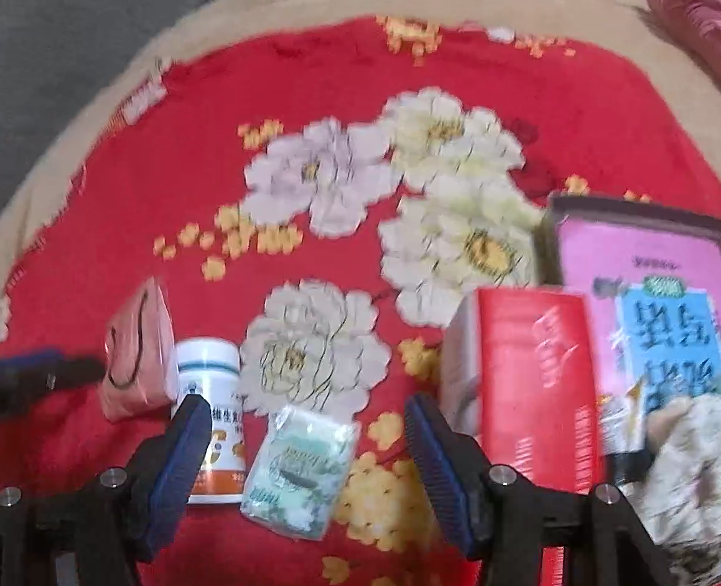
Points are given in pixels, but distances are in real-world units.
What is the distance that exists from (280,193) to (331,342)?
167mm

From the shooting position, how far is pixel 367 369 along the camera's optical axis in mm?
248

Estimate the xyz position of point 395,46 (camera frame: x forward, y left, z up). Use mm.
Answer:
(445, -59, 338)

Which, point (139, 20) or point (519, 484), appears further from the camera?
point (139, 20)

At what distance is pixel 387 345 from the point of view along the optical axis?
10.05 inches

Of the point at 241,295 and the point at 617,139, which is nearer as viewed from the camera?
the point at 241,295

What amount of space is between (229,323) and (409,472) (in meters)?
0.173

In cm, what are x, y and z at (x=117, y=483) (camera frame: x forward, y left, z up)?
(6.4, 5.3, -4.3)

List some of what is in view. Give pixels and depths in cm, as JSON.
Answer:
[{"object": "pale green tissue packet", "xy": [299, 479], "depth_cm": 20.1}, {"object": "box", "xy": [532, 390], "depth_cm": 15.3}, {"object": "mask pack", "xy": [139, 353], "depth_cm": 22.6}]

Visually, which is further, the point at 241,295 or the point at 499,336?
the point at 241,295

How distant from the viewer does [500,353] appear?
16.2 cm

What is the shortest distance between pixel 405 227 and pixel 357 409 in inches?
5.93

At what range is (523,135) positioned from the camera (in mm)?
351

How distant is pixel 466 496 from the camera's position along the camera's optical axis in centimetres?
7.4

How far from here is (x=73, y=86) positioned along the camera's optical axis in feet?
1.843

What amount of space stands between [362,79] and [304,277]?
293mm

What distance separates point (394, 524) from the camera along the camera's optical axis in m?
0.198

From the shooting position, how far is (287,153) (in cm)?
38.1
